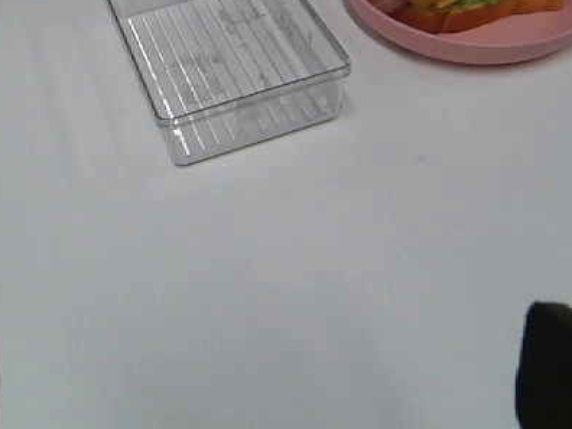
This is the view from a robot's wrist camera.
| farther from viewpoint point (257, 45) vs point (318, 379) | point (257, 45) |
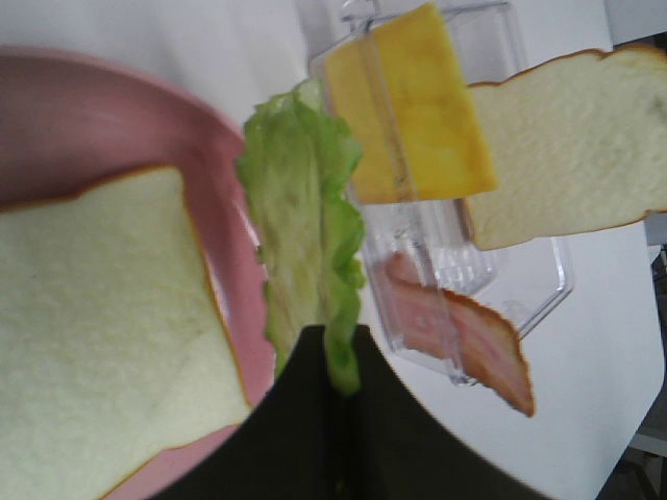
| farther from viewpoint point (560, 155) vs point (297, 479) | point (560, 155) |
